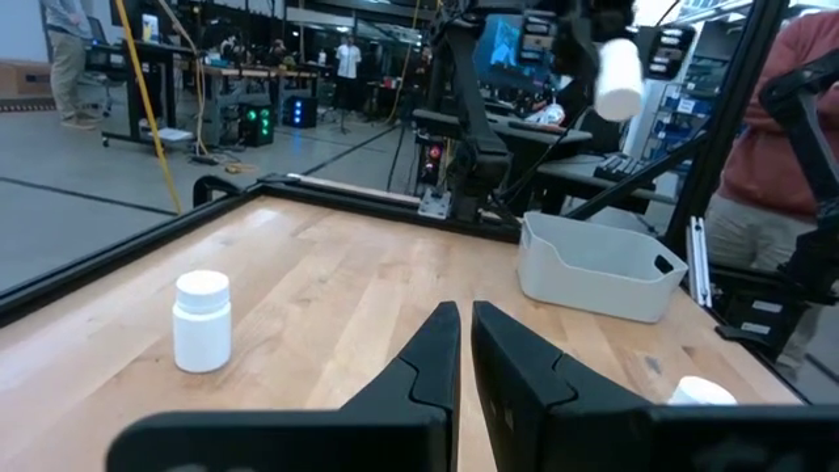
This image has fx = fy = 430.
Input: I need the 3D location of the bottle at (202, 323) in the camera's coordinate frame (x right, y down, z forward). What is it in centimetres?
Output: (-16.3, 6.1, 31.2)
